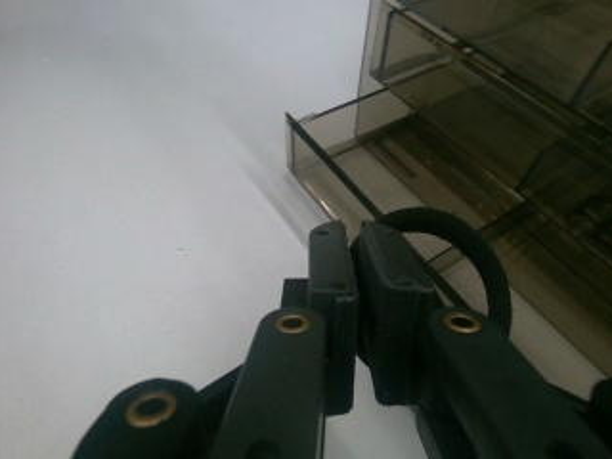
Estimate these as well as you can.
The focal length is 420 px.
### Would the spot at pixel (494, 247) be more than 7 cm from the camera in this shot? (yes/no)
yes

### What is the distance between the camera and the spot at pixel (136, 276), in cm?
That's 15.8 cm.

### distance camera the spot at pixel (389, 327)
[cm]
The spot at pixel (389, 327) sits about 7.1 cm away.

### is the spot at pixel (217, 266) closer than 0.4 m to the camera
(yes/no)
yes

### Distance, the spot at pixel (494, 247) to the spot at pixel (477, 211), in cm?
Roughly 1.9 cm.

